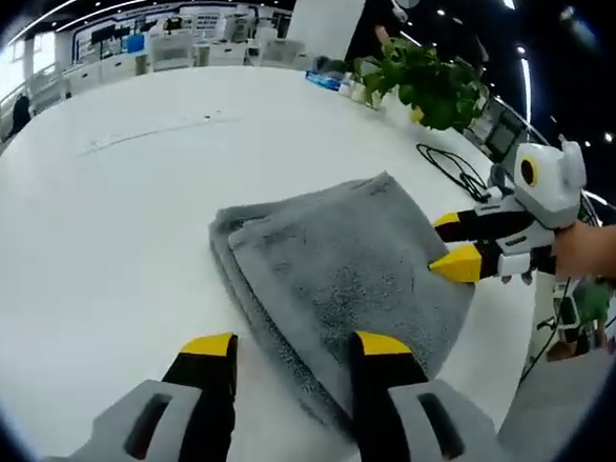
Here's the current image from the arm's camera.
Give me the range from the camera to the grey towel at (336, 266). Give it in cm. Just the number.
13.9
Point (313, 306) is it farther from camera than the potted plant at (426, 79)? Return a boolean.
false
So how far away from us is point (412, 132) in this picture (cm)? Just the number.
60.3
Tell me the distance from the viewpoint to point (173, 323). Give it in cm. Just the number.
11.5
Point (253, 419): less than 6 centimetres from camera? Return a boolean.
false
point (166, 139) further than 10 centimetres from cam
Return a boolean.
true
